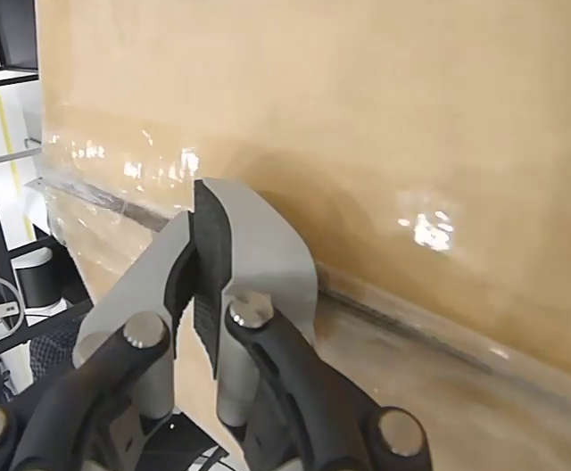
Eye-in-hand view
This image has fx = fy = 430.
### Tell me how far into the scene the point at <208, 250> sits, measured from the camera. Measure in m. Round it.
roughly 0.11 meters

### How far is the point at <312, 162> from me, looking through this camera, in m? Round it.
roughly 0.11 meters

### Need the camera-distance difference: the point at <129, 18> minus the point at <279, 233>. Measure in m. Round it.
roughly 0.03 meters

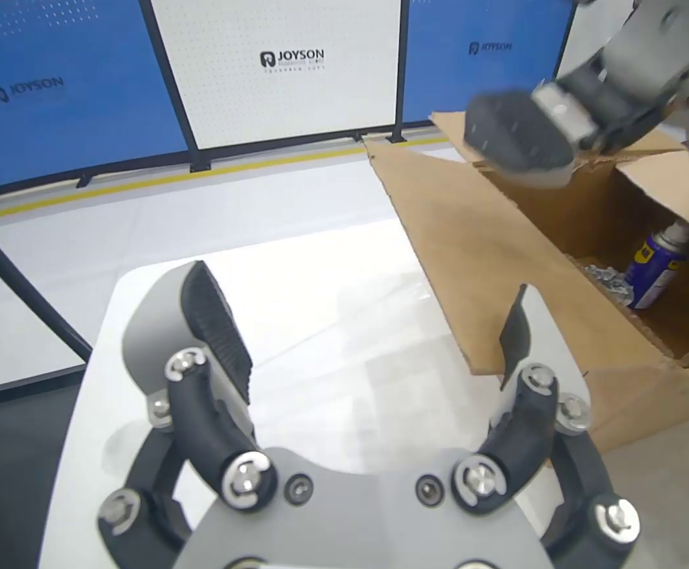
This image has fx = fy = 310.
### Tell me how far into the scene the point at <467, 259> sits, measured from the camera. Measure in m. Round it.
roughly 0.18 meters

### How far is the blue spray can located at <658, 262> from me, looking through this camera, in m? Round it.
roughly 0.30 meters

